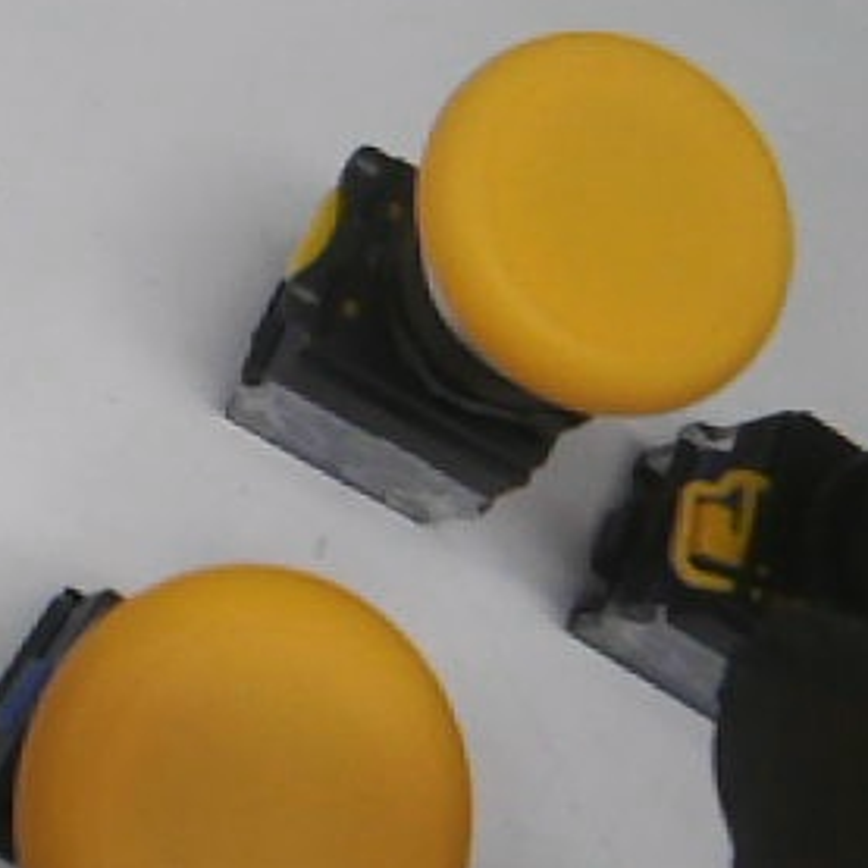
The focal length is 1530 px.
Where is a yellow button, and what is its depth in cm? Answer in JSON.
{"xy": [245, 784], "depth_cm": 12.5}
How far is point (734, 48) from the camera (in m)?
0.247
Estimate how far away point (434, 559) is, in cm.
21.4
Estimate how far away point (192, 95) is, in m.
0.221
